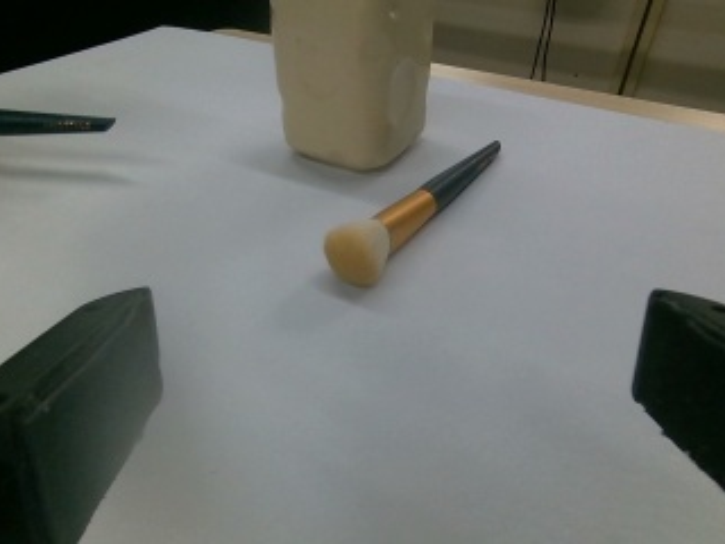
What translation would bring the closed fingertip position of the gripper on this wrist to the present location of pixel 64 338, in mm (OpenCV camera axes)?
(-48, 3, -44)

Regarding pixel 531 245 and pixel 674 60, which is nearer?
pixel 531 245

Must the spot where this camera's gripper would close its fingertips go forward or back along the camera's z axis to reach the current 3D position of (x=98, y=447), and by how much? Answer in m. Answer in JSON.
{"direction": "back", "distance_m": 0.045}

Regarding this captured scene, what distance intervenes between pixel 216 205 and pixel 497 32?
138.7 cm

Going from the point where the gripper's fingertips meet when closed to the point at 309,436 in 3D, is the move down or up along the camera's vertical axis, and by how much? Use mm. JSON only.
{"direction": "down", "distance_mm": 52}

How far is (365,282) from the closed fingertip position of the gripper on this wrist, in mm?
117

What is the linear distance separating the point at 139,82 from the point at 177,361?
36.7 cm

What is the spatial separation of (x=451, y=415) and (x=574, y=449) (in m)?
0.04

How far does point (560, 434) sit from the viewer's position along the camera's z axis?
0.571 feet

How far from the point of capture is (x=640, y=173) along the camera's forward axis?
316 millimetres

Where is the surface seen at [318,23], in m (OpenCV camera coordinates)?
(-0.024, -0.136, 0.268)

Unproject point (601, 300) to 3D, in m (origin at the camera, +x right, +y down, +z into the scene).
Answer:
(0.109, 0.013, 0.226)

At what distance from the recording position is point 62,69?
503 mm

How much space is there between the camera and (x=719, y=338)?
74 millimetres

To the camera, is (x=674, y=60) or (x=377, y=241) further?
(x=674, y=60)

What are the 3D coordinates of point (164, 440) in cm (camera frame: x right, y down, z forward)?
(-7.1, 6.0, 17.3)

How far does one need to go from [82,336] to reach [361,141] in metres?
0.25

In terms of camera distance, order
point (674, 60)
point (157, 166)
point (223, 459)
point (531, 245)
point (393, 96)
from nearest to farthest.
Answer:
point (223, 459) < point (531, 245) < point (393, 96) < point (157, 166) < point (674, 60)

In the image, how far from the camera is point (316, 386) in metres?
0.19

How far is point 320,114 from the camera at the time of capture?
303 mm

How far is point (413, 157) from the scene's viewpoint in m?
0.34

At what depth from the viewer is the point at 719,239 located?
0.26 metres

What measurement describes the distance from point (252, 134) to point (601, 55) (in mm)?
1311

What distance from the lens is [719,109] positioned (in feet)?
4.24

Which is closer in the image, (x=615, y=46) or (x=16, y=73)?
(x=16, y=73)

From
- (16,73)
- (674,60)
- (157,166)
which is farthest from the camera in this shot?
(674,60)

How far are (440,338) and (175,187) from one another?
200 millimetres
